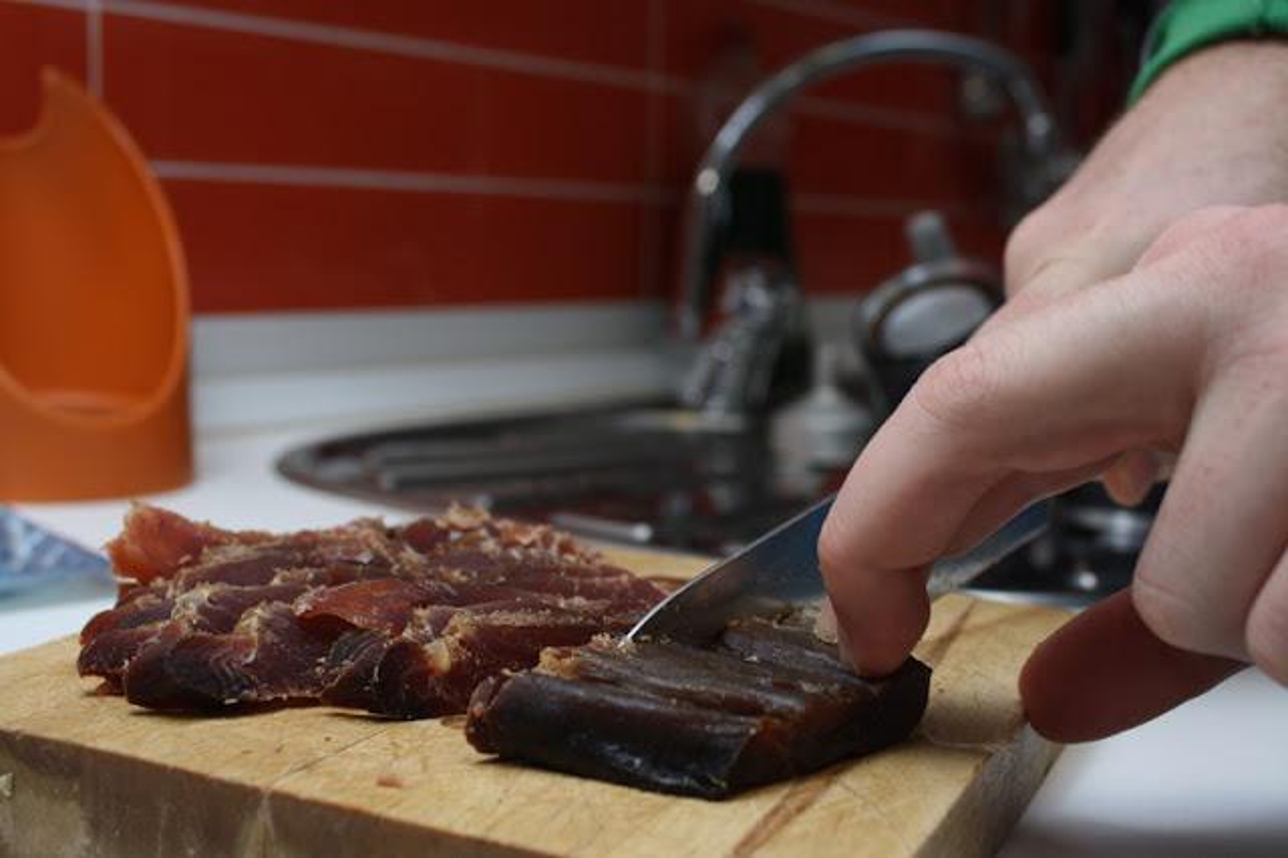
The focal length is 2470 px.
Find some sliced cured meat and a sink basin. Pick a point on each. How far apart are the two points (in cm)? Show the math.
Sliced cured meat: pixel (347, 611), depth ≈ 70.2 cm
Sink basin: pixel (671, 488), depth ≈ 114.1 cm
Gap across the image ≈ 10.0 cm
Depth gap = 114.1 - 70.2 = 43.9 cm
Total distance = √(gap across the image² + depth gap²) = √(10.0² + 43.9²) = 45.0 cm
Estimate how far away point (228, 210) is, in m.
1.26
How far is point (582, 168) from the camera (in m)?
1.55
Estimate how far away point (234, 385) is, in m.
1.25
